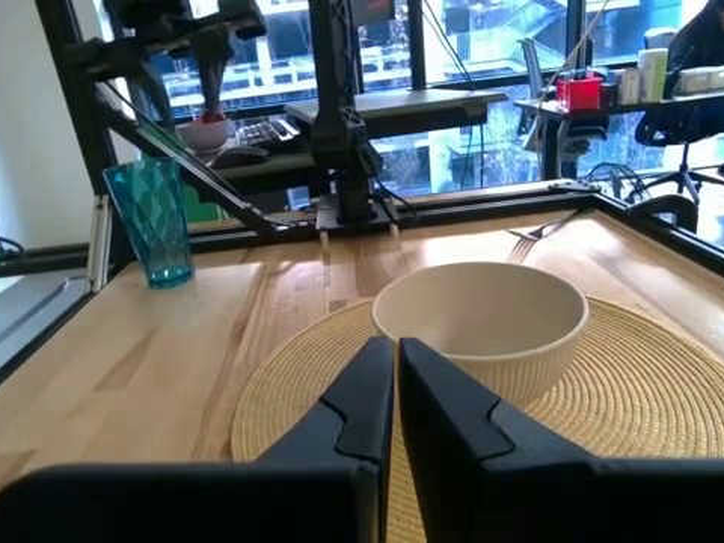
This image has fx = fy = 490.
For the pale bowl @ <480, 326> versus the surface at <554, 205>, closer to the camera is the pale bowl @ <480, 326>.
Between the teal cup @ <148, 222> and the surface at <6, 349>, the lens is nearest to the surface at <6, 349>.
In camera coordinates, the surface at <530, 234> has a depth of 68 cm.
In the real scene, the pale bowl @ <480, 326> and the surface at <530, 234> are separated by 33 cm, point to point.
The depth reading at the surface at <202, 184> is 73 cm.
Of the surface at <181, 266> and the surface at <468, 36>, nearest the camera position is the surface at <181, 266>.
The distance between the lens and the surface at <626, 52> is 336 cm.
